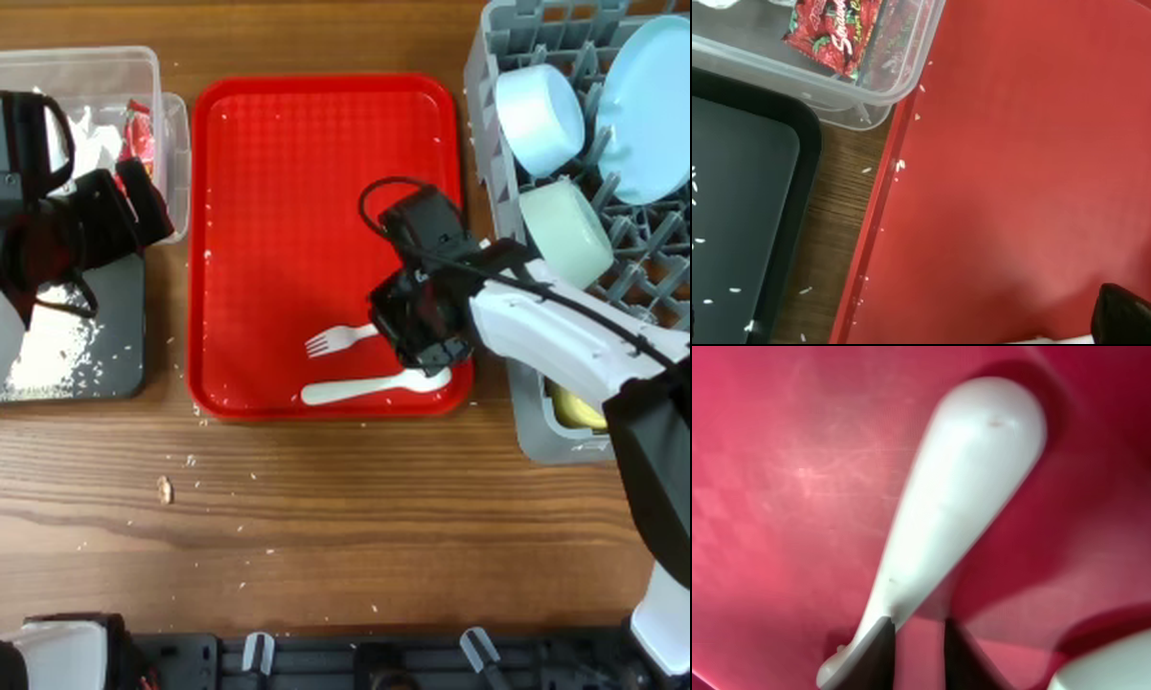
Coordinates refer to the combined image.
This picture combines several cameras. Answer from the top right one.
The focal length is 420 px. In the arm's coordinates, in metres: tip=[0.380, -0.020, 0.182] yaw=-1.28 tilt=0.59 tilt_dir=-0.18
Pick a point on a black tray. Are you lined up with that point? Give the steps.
Black tray: at (757, 169)
Where the gripper would land: (808, 226)
Error right in the image ≈ -0.032 m
Error up in the image ≈ 0.038 m
Image right, in the arm's axes = (cos(yaw), sin(yaw)) = (cos(-1.28), sin(-1.28)) = (0.287, -0.958)
Image up, in the arm's axes = (-sin(yaw), cos(yaw)) = (0.958, 0.287)
Move = error right · image right + error up · image up = -0.032 · (0.287, -0.958) + 0.038 · (0.958, 0.287) = (0.027, 0.042) m
New position = tip + move = (0.380, -0.020) + (0.027, 0.042) = (0.407, 0.022) m
Length of the move = √(0.027² + 0.042²) = 0.050 m
Lined up (within 0.02 m)? 0.050 ≥ 0.02, so no
